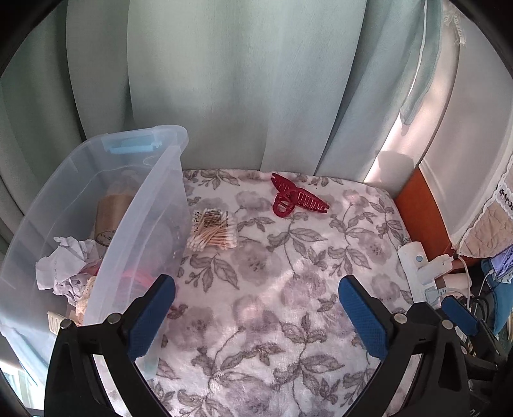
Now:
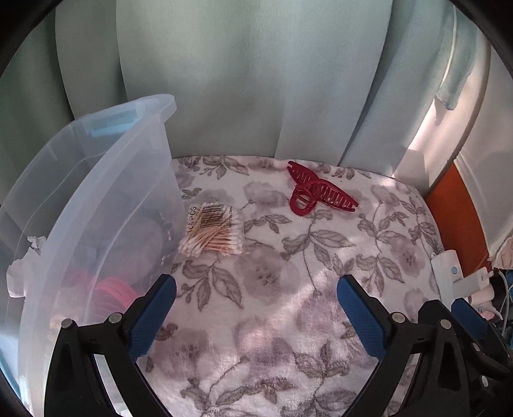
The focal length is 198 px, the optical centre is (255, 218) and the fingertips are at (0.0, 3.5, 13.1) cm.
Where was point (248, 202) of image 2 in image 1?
[240, 207]
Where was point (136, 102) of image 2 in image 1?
[153, 129]
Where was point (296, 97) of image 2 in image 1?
[277, 121]
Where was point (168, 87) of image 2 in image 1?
[172, 111]
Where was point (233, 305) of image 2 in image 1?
[231, 287]
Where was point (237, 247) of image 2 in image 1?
[233, 242]
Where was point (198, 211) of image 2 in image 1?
[201, 216]
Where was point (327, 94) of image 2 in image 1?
[302, 118]
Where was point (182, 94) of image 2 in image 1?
[184, 118]
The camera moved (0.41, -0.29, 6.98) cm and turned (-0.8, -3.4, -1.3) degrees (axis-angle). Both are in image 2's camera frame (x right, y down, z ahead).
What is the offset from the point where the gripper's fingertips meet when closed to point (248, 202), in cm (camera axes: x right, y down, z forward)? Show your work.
Match in image 1: (240, 207)
Lens distortion: small
With the camera's turn undone = (240, 207) rotated by (0.8, 3.4, 1.3) degrees = (252, 204)
Disparity in x = 252 − 248 = 4 px, too small to triangulate
Depth ≈ 29.1 cm
Right of the camera = (x − centre x) × depth ÷ focal length = (248 − 255) × 29.1 ÷ 198 = -1.0 cm
Down from the camera = (y − centre y) × depth ÷ focal length = (202 − 218) × 29.1 ÷ 198 = -2.4 cm
From the fingertips = (right, down, depth) − fingertips = (-1.0, -2.4, 29.1) − (0.0, 3.5, 13.1) = (-1.0, -5.9, 16.0) cm
If I closed now, would that point be between the fingertips? no
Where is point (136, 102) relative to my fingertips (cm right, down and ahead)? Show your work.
Match in image 1: (153, 129)
Lens distortion: too large to triangulate
Depth ≈ 14.3 cm
Right of the camera ≈ -11.8 cm
Down from the camera ≈ -11.5 cm
From the fingertips = (right, down, depth) − fingertips = (-11.8, -11.5, 14.3) − (0.0, 3.5, 13.1) = (-11.8, -15.0, 1.2) cm
If I closed now, would that point be between the fingertips? no
